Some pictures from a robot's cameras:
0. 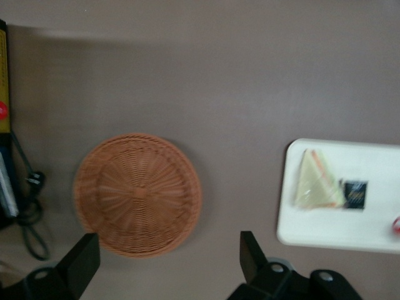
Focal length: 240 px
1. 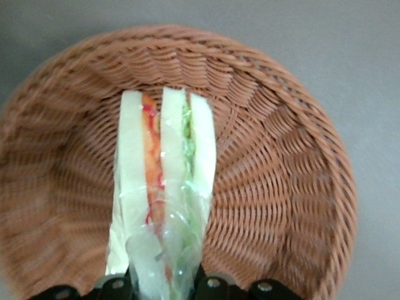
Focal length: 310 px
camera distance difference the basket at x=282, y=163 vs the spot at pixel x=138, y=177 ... 12.5 centimetres
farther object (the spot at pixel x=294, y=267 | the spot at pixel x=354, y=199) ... The spot at pixel x=294, y=267
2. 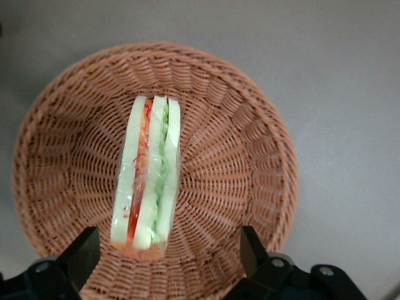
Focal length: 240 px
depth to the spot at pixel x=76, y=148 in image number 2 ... 28.3 centimetres
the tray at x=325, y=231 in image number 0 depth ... 61.4 centimetres
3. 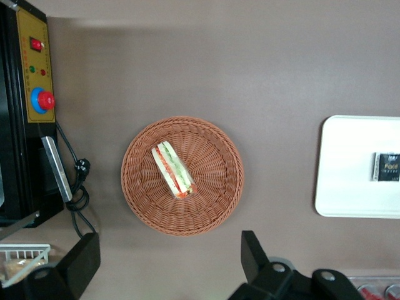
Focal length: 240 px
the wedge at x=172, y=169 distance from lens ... 53.4 centimetres
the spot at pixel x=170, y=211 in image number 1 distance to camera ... 13.0 centimetres
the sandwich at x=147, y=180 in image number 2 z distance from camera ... 19.6 centimetres
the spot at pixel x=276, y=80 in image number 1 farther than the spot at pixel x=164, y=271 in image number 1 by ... 8.8 centimetres
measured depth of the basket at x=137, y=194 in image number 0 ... 59.6 centimetres
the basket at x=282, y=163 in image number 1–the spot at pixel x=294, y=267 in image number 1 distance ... 9.1 centimetres
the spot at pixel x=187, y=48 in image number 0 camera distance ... 57.3 centimetres
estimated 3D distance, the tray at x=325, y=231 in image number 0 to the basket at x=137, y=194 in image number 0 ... 48.4 centimetres
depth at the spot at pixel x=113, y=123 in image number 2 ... 27.6 centimetres
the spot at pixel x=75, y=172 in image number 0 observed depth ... 60.2 centimetres
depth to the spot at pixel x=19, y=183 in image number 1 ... 25.8 centimetres
